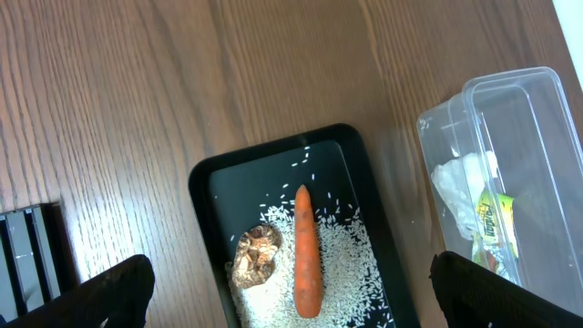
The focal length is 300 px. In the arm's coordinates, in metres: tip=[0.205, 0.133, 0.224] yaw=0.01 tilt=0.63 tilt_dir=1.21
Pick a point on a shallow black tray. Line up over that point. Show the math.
Shallow black tray: pixel (246, 174)
Spot straight below the gripper: (236, 221)
Error right in the picture ≈ 0.009 m
Error up in the picture ≈ 0.051 m
Picture right, in the arm's axes = (cos(yaw), sin(yaw)) = (cos(0.01), sin(0.01)) = (1.000, 0.010)
Picture up, in the arm's axes = (-sin(yaw), cos(yaw)) = (-0.010, 1.000)
Move = error right × picture right + error up × picture up = 0.009 × (1.000, 0.010) + 0.051 × (-0.010, 1.000) = (0.008, 0.051) m
Target = tip + move = (0.205, 0.133) + (0.008, 0.051) = (0.213, 0.184) m
Distance to move = √(0.008² + 0.051²) = 0.052 m
Lined up to begin with (within 0.02 m)? 0.052 ≥ 0.02, so no
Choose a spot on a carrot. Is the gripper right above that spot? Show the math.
Carrot: pixel (308, 288)
Spot straight below the gripper: (236, 221)
Error right in the picture ≈ 0.071 m
Error up in the picture ≈ -0.066 m
Picture right, in the arm's axes = (cos(yaw), sin(yaw)) = (cos(0.01), sin(0.01)) = (1.000, 0.010)
Picture up, in the arm's axes = (-sin(yaw), cos(yaw)) = (-0.010, 1.000)
Move = error right × picture right + error up × picture up = 0.071 × (1.000, 0.010) + (-0.066) × (-0.010, 1.000) = (0.072, -0.065) m
Target = tip + move = (0.205, 0.133) + (0.072, -0.065) = (0.277, 0.068) m
Distance to move = √(0.072² + (-0.065)²) = 0.097 m
Lined up (within 0.02 m)? 0.097 ≥ 0.02, so no
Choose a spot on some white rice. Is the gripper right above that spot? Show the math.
White rice: pixel (352, 283)
Spot straight below the gripper: (236, 221)
Error right in the picture ≈ 0.133 m
Error up in the picture ≈ -0.072 m
Picture right, in the arm's axes = (cos(yaw), sin(yaw)) = (cos(0.01), sin(0.01)) = (1.000, 0.010)
Picture up, in the arm's axes = (-sin(yaw), cos(yaw)) = (-0.010, 1.000)
Move = error right × picture right + error up × picture up = 0.133 × (1.000, 0.010) + (-0.072) × (-0.010, 1.000) = (0.134, -0.071) m
Target = tip + move = (0.205, 0.133) + (0.134, -0.071) = (0.339, 0.062) m
Distance to move = √(0.134² + (-0.071)²) = 0.152 m
Lined up (within 0.02 m)? 0.152 ≥ 0.02, so no
